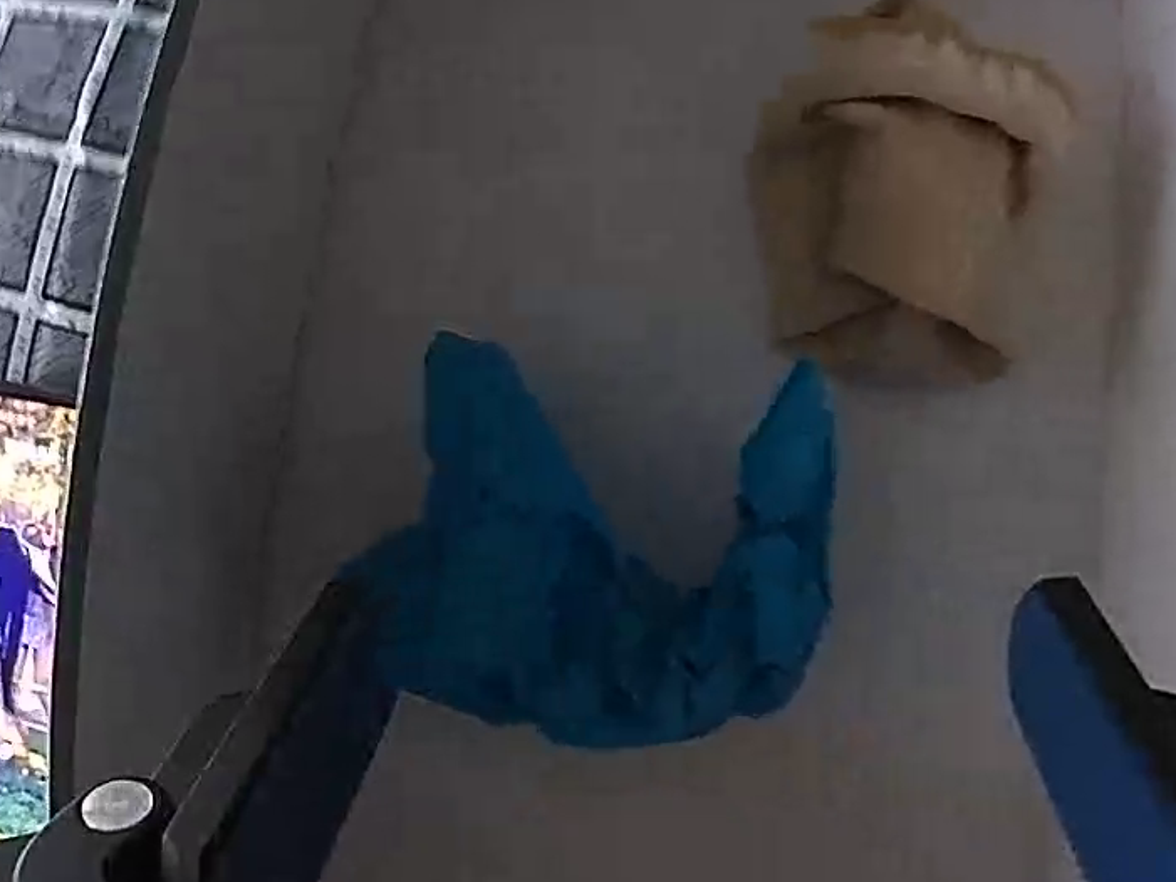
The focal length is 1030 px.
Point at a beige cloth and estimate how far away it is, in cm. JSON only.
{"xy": [889, 166], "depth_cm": 20.8}
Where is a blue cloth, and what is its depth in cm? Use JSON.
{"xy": [517, 612], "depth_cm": 17.4}
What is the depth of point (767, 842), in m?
0.22
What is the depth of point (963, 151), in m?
0.21
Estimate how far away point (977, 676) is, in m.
0.23
